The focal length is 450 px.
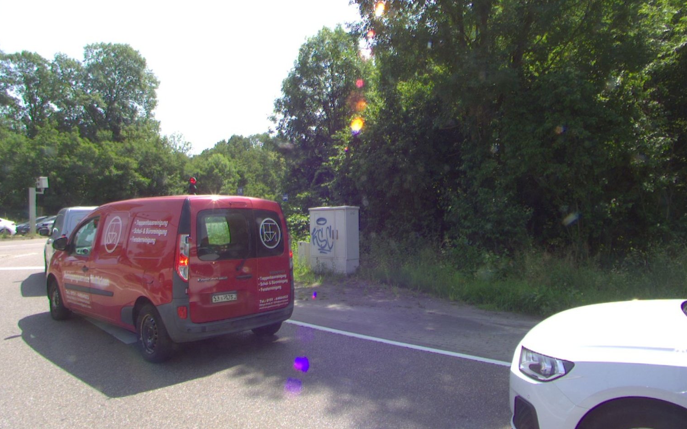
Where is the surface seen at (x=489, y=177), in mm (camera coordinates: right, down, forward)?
(3600, -869, 11208)

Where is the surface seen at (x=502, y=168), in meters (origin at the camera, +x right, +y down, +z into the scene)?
(4.01, -1.12, 11.48)

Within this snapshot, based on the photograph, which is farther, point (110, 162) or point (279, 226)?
point (110, 162)

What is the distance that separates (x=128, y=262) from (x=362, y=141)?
27.9 ft

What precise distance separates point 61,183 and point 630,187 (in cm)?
5031

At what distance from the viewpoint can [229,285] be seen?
188 inches

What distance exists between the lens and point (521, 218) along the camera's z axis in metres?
10.8

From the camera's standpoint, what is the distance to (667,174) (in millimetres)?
11694

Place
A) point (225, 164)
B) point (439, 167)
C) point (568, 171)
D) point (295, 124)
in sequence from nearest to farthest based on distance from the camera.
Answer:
point (568, 171) → point (439, 167) → point (295, 124) → point (225, 164)

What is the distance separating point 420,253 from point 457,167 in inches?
149

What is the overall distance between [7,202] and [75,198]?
8.24 meters

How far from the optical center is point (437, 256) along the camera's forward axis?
11073mm

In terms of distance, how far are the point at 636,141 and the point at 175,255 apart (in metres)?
10.8

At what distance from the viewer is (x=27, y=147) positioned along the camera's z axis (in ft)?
171

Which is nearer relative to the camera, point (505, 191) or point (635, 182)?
point (505, 191)

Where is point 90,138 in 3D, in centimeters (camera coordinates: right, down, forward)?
(-3288, -952, 5683)

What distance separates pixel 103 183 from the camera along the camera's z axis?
159 ft

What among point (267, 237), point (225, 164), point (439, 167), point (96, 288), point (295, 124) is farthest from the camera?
point (225, 164)

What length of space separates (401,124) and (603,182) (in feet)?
19.3

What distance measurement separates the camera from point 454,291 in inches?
341

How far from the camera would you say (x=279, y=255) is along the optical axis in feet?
17.6

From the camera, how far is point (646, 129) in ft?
38.5

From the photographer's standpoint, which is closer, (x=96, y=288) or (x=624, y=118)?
(x=96, y=288)
